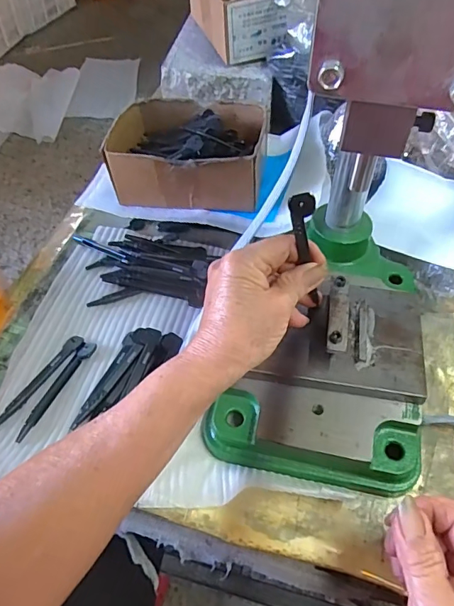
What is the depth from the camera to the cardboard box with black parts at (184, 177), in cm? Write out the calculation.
Edges: (101, 151), (265, 151)
True span across the line of sight ≈ 18.7 cm
Span in pixels = 265 - 101 = 164 px
Focal length ≈ 460 px
Depth = focal length × true span / span in pixels = 460 × 18.7 / 164 = 52.5 cm
